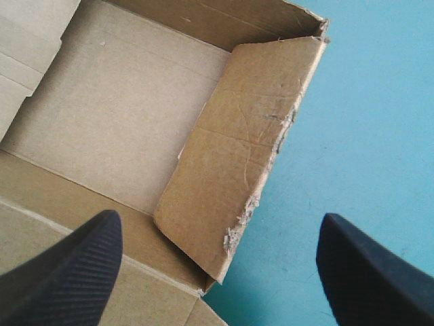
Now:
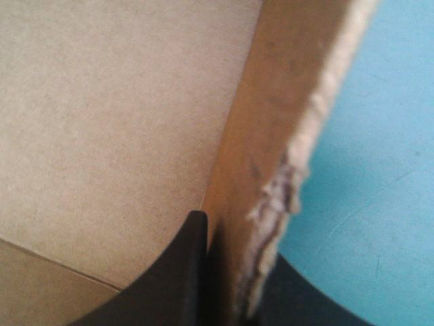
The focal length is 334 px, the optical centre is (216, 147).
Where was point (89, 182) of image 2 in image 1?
[161, 157]
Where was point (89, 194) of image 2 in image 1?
[160, 164]
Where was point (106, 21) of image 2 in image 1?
[183, 76]
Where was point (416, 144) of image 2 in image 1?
[325, 144]
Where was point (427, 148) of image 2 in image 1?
[330, 146]
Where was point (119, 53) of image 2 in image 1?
[188, 92]
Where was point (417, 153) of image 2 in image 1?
[326, 148]
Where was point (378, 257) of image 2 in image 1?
[311, 199]
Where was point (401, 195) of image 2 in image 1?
[320, 168]
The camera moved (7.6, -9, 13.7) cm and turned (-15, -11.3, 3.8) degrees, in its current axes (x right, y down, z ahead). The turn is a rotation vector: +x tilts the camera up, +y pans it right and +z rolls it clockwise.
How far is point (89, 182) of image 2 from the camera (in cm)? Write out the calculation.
Same point in image 1: (161, 157)
Lens distortion: small
With the camera's turn undone = (161, 157) rotated by (15, 11.3, -3.8) degrees = (225, 70)
Disparity in x = 225 − 89 = 136 px
Pixels from centre = 225 − 216 = 9 px
Depth = (focal length × move right − pixels from centre × move ahead) / disparity = (334 × 7.6 − 9 × 13.7) / 136 = (2538.4 − 123.3) / 136 = 2415.1 / 136 = 17.8 cm
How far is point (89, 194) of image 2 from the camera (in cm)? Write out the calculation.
Same point in image 1: (160, 164)
Lens distortion: small
With the camera's turn undone = (160, 164) rotated by (15, 11.3, -3.8) degrees = (225, 77)
Disparity in x = 225 − 89 = 136 px
Pixels from centre = 225 − 216 = 9 px
Depth = (focal length × move right − pixels from centre × move ahead) / disparity = (334 × 7.6 − 9 × 13.7) / 136 = (2538.4 − 123.3) / 136 = 2415.1 / 136 = 17.8 cm
